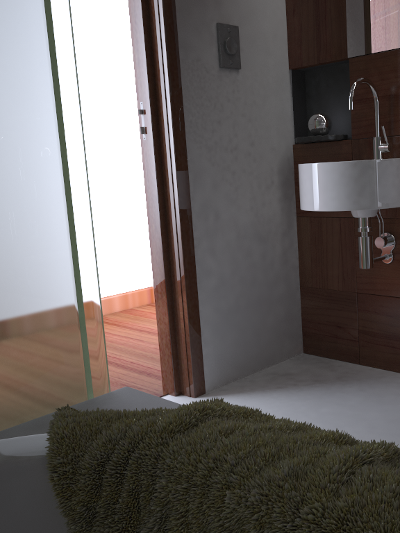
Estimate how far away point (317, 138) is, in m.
2.588
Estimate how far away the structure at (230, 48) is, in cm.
237.8
